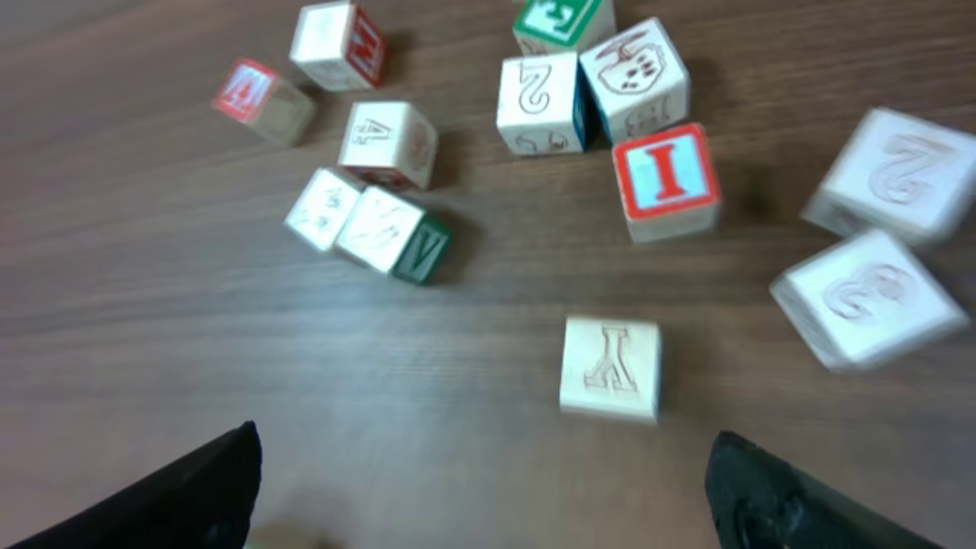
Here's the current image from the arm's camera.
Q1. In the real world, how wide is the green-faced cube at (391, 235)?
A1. Something like 3.0 cm.

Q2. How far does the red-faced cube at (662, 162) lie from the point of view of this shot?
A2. It's 16.7 cm away.

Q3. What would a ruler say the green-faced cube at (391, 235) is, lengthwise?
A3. close to 4.3 cm

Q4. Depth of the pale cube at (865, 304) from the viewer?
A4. Approximately 14.0 cm.

